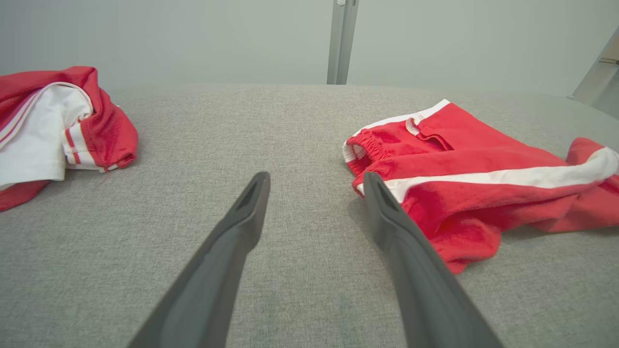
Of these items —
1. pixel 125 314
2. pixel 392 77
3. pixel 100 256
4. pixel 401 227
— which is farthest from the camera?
pixel 392 77

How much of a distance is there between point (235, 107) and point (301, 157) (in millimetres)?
146

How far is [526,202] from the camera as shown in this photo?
0.561 feet

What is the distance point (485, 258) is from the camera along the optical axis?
16.0cm

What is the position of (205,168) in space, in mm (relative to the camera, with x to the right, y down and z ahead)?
(-103, 4, 229)

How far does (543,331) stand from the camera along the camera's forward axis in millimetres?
147

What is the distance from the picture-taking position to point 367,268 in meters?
0.168

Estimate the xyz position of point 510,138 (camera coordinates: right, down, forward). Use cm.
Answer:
(24.1, -3.1, 27.9)

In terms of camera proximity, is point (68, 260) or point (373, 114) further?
point (373, 114)

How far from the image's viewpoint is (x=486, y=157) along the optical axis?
200 millimetres

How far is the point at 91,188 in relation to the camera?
8.01 inches

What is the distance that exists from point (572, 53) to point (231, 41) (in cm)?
117.7

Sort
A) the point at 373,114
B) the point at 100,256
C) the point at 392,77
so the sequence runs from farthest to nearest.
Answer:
the point at 392,77 > the point at 373,114 > the point at 100,256

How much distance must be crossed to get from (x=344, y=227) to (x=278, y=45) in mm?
631

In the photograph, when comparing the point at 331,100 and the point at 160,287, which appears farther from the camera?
the point at 331,100

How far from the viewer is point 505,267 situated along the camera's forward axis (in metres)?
0.174

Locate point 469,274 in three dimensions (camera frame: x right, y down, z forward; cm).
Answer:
(11.6, 8.1, 16.9)

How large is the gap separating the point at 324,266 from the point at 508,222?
0.475 ft

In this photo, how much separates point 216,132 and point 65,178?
0.148 m

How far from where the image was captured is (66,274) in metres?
0.150

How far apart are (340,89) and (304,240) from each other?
31.3cm

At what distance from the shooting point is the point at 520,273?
0.171 metres
